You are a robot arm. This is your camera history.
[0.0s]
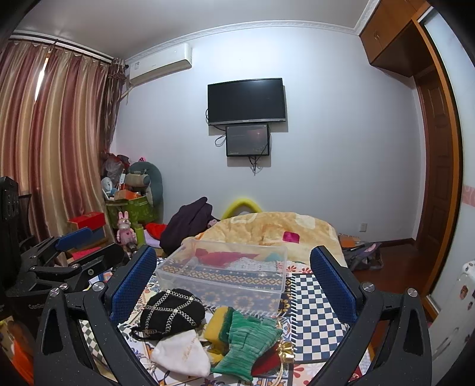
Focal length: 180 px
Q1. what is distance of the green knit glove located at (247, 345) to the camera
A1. 19.0 centimeters

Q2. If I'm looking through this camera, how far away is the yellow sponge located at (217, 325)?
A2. 22.1 centimeters

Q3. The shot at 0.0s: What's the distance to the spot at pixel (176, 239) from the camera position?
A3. 99.4 centimeters

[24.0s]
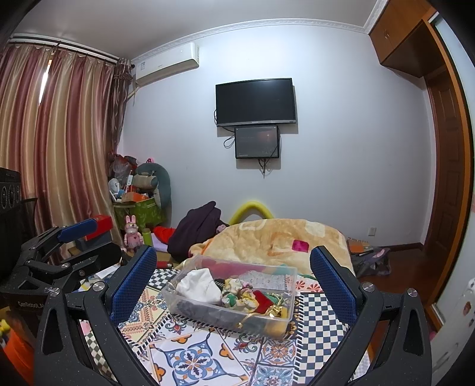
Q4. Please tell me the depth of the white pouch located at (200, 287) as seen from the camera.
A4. 35.5 centimeters

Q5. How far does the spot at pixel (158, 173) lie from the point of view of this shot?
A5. 186.9 centimeters

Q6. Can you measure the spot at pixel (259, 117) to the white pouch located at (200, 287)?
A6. 150.6 centimeters

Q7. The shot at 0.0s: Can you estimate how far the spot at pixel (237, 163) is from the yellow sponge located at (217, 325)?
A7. 161.8 centimeters

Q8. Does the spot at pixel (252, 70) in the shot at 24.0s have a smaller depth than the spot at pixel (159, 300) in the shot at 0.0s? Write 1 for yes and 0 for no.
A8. 0

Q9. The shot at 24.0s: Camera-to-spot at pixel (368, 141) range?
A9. 133.3 centimeters

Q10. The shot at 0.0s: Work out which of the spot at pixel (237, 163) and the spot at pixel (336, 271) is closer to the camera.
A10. the spot at pixel (336, 271)

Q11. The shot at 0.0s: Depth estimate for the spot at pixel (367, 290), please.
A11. 6.1 centimeters

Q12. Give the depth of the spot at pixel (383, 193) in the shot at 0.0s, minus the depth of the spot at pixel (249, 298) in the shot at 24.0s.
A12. 115.0 centimeters

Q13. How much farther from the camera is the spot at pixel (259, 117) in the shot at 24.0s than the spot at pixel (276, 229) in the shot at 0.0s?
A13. 60.1 centimeters

